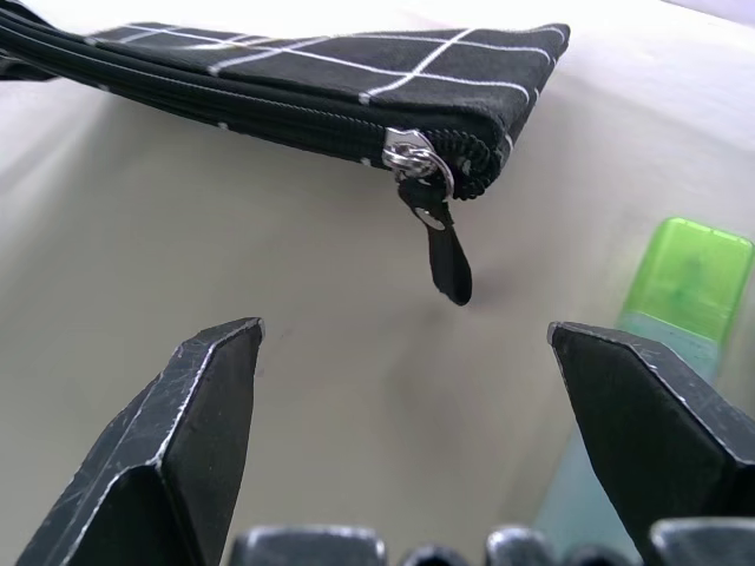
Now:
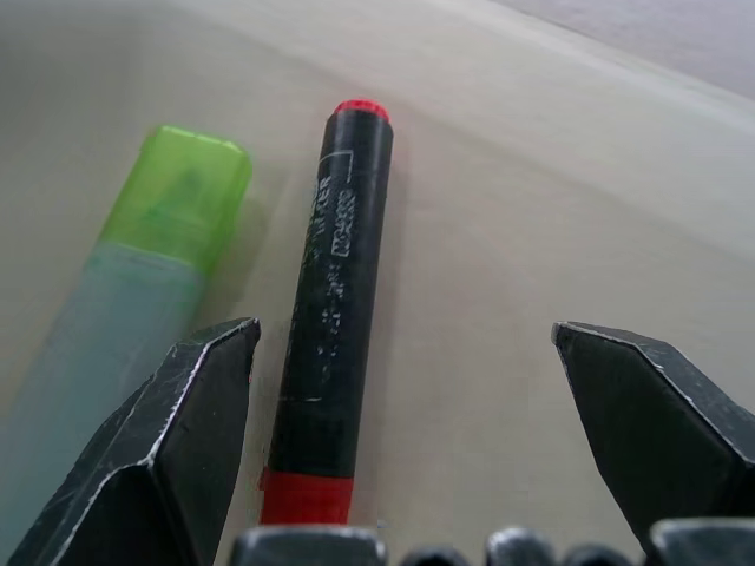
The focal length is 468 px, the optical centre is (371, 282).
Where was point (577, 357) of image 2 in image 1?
on the gripper
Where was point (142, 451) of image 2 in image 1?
on the gripper
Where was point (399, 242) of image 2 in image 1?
out of view
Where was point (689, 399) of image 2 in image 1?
on the gripper
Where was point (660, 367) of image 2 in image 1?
on the gripper
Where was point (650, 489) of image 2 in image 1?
on the gripper
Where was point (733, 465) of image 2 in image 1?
on the gripper
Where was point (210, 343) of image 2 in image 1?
on the gripper
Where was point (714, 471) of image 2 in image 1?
on the gripper
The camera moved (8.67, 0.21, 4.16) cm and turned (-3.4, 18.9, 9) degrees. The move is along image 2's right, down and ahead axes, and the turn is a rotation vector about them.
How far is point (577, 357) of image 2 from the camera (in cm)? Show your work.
Same point in image 1: it moves with the camera, so can't triangulate
Estimated depth ≈ 9.2 cm
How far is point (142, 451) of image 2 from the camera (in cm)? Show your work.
Same point in image 1: it moves with the camera, so can't triangulate
Estimated depth ≈ 5.8 cm
